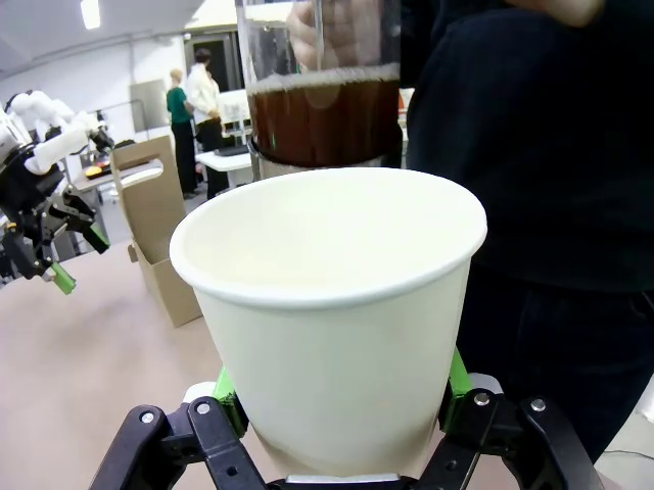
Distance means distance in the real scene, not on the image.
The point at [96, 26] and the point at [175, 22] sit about 5.0ft from each other.
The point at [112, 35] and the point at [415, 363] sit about 21.1ft from each other.
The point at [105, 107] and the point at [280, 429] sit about 21.1ft from each other.
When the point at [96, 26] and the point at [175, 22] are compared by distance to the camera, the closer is the point at [96, 26].
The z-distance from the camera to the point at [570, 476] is 0.2ft.
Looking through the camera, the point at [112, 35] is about 14.4ft away.
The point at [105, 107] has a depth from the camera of 16.1ft.
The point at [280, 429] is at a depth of 0.3ft.
